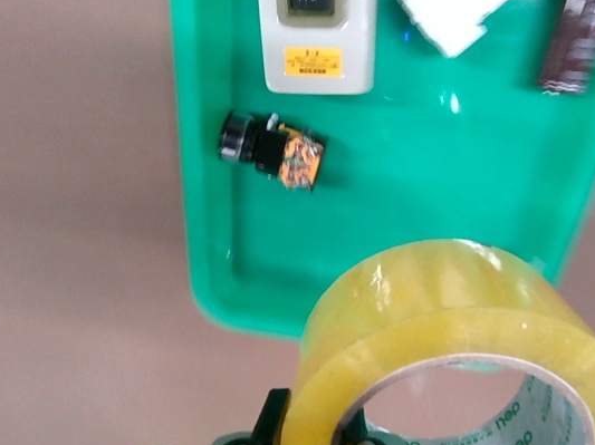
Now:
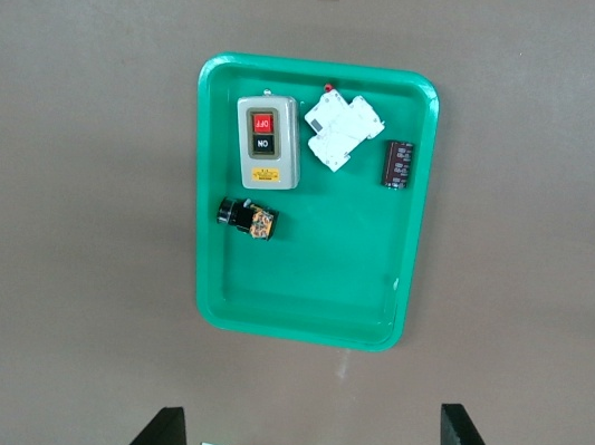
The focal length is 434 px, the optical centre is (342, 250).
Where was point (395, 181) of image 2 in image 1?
[569, 78]
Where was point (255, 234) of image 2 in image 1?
[288, 181]
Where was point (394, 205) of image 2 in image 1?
[550, 131]
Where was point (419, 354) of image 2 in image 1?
hidden
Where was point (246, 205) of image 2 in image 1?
[270, 127]
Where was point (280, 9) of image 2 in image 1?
out of view
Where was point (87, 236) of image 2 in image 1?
[5, 180]
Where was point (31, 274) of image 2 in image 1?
out of view
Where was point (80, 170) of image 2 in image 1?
out of view
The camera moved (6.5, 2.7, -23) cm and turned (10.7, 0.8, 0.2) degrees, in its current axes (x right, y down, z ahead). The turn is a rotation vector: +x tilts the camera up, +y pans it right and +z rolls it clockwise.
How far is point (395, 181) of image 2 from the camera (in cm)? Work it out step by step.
In image 1: (569, 78)
Lens distortion: small
Corrected for the turn = (569, 78) rotated by (-10.7, -0.8, -0.2) degrees = (549, 166)
Disparity in x = 549 - 395 = 154 px
Pixels from centre = 549 - 342 = 207 px
Depth = (focal length * move right - pixels from centre * move ahead) / disparity = (434 * 6.5 - 207 * (-23)) / 154 = (2821 - (-4761)) / 154 = 7582 / 154 = 49.2 cm
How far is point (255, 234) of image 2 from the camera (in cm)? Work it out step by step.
In image 1: (288, 181)
Lens distortion: small
Corrected for the turn = (288, 181) rotated by (-10.7, -0.8, -0.2) degrees = (282, 263)
Disparity in y = 263 - 234 = 29 px
Pixels from centre = 263 - 250 = 13 px
Depth = (focal length * move down - pixels from centre * move ahead) / disparity = (434 * 2.7 - 13 * (-23)) / 29 = (1171.8 - (-299)) / 29 = 1470.8 / 29 = 50.7 cm
